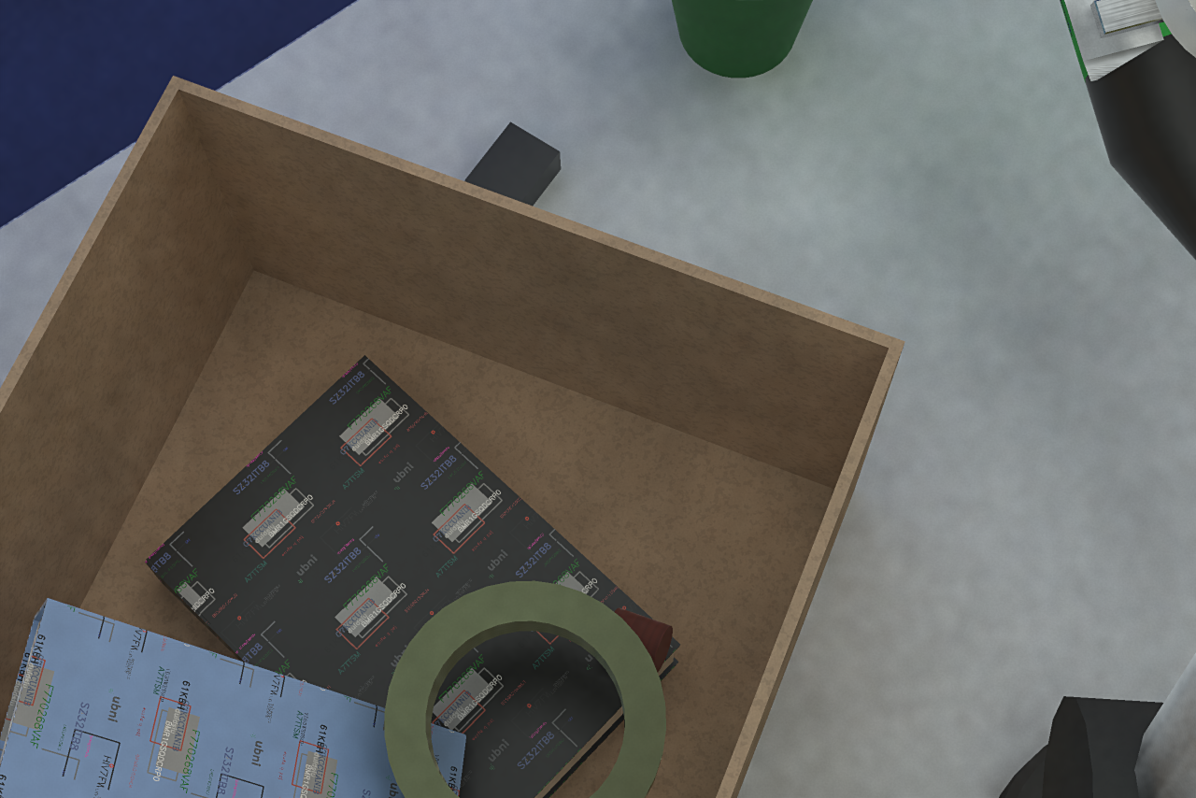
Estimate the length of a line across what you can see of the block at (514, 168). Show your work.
Actual size ~ 3.2 cm
Opposite edges: (489, 149), (544, 191)
Size in the image = sqrt((544 - 489)**2 + (191 - 149)**2) = 69 px
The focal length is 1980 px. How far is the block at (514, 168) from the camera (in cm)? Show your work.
Distance from the camera = focal length * actual size / size in the image = 1980 * 3.2 / 69 = 91.8 cm
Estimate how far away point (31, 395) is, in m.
0.739
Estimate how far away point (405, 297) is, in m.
0.875
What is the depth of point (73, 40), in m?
1.092
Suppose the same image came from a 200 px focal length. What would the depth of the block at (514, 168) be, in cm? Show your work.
Distance from the camera = focal length * actual size / size in the image = 200 * 3.2 / 69 = 9.3 cm
